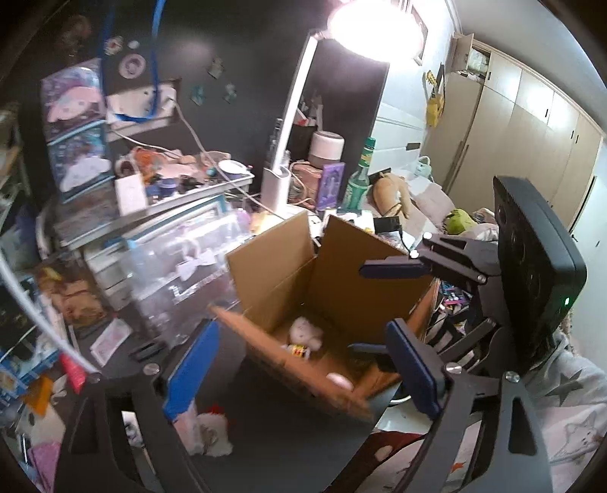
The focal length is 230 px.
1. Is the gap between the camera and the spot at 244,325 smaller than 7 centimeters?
no
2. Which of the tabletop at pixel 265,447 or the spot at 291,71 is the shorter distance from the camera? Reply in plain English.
Weighing the tabletop at pixel 265,447 against the spot at 291,71 for camera distance, the nearer is the tabletop at pixel 265,447.
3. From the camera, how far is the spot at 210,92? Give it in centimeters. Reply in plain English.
The camera sees the spot at 210,92 at a depth of 38.1 centimeters.
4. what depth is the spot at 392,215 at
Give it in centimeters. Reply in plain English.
From where the picture was taken, the spot at 392,215 is about 67.1 centimeters away.
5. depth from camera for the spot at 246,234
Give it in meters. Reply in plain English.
The spot at 246,234 lies at roughly 0.395 meters from the camera.
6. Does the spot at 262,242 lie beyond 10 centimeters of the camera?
yes
